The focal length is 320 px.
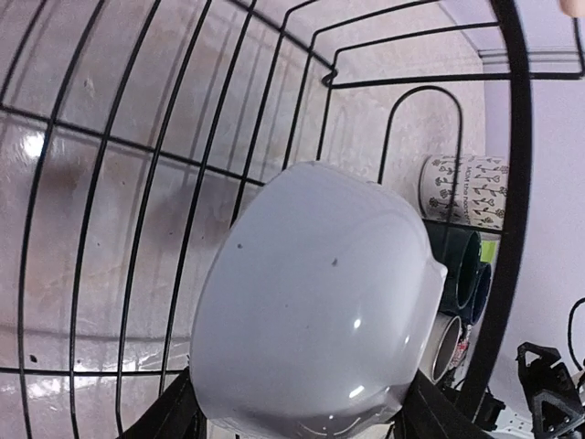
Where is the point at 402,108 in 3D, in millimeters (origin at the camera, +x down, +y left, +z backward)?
(-125, -123, -334)

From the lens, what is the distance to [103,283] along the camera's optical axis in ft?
0.488

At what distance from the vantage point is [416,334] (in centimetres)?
7.6

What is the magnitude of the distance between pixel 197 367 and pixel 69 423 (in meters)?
0.150

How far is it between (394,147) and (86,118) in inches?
11.37

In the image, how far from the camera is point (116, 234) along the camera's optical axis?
152 millimetres

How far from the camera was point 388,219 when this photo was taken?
0.077 meters

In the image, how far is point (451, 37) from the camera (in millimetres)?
441

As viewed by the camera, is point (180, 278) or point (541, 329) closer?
point (180, 278)

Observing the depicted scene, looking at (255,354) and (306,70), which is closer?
(255,354)

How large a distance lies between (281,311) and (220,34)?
17.9 cm

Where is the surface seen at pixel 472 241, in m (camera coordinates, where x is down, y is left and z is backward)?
(0.024, -0.200, -0.325)

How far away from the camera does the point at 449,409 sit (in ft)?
0.206

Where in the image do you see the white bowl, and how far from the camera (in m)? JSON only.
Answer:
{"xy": [316, 302], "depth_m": 0.070}

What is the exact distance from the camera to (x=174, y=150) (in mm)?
169

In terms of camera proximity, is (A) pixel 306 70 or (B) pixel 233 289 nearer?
(B) pixel 233 289

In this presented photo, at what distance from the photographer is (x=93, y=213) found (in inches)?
5.61
